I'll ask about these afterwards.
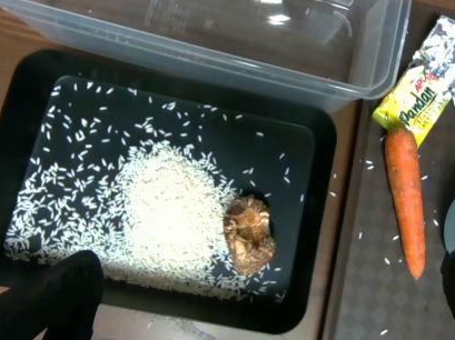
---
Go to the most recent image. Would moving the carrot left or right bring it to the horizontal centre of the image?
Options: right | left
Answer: left
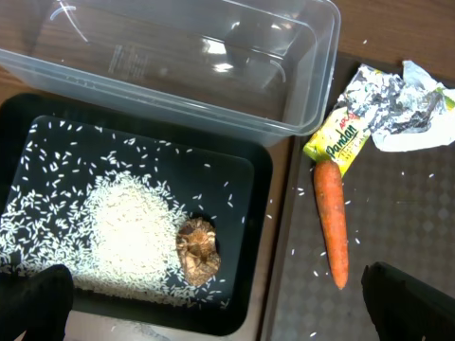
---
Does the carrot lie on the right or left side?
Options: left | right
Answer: right
